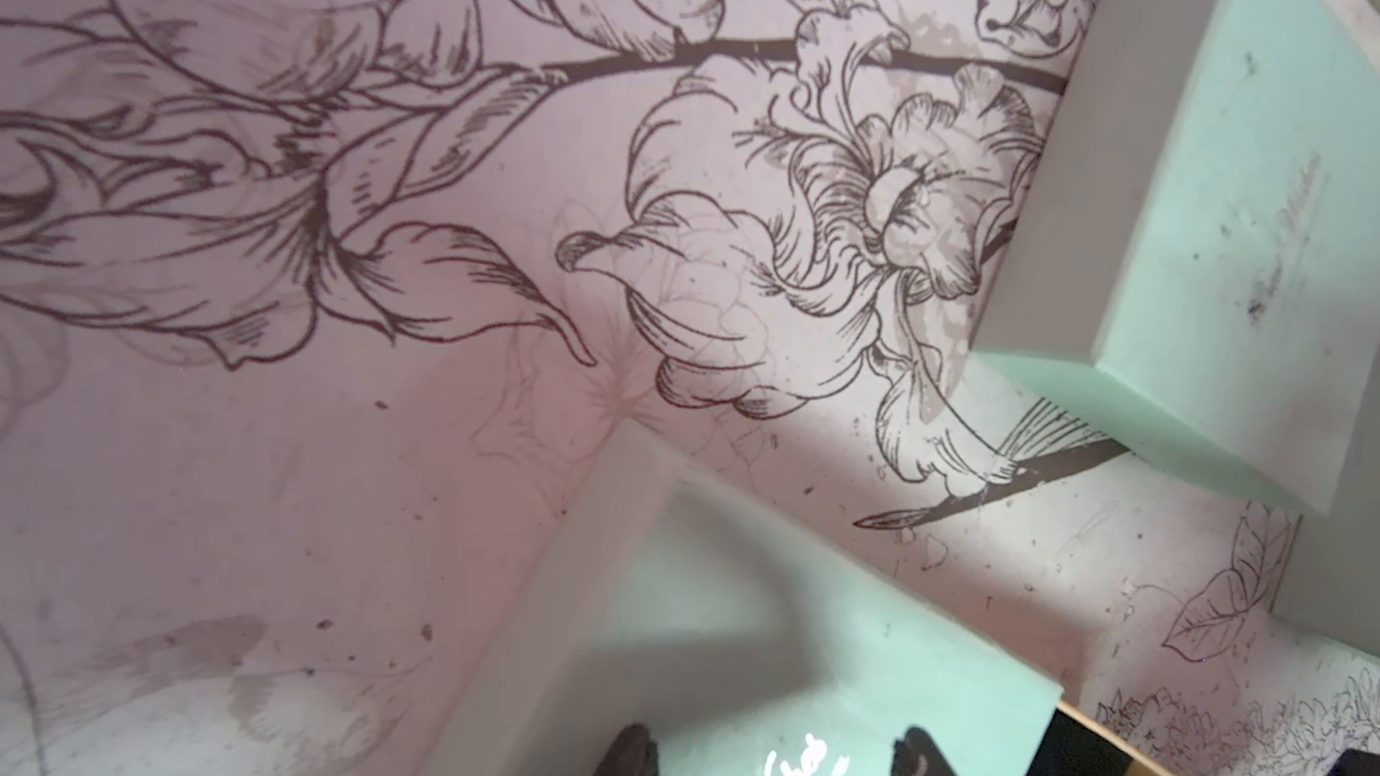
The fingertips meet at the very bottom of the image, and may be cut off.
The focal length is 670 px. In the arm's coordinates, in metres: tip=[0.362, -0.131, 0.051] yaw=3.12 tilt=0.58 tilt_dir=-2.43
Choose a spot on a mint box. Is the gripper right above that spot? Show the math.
Mint box: at (1190, 303)
Going straight down, the gripper lands at: (754, 736)
Gap right in the picture ≈ 0.096 m
Gap up in the picture ≈ 0.062 m
Picture right, in the arm's axes = (cos(yaw), sin(yaw)) = (cos(3.12), sin(3.12)) = (-1.000, 0.022)
Picture up, in the arm's axes = (-sin(yaw), cos(yaw)) = (-0.022, -1.000)
Move = gap right × picture right + gap up × picture up = 0.096 × (-1.000, 0.022) + 0.062 × (-0.022, -1.000) = (-0.097, -0.060) m
Goal = tip + move = (0.362, -0.131) + (-0.097, -0.060) = (0.265, -0.191) m
Length of the move = √((-0.097)² + (-0.060)²) = 0.114 m
Lined up (within 0.02 m)? 0.114 ≥ 0.02, so no
